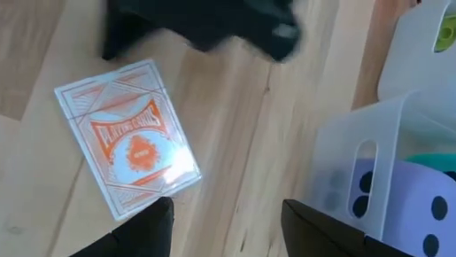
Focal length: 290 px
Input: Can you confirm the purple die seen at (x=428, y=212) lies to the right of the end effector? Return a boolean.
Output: true
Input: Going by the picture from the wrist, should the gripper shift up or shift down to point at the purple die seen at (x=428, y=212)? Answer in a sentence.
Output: Go down.
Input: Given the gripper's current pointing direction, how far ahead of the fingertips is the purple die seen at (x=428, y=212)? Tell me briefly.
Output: 0.076 m in the pointing direction.
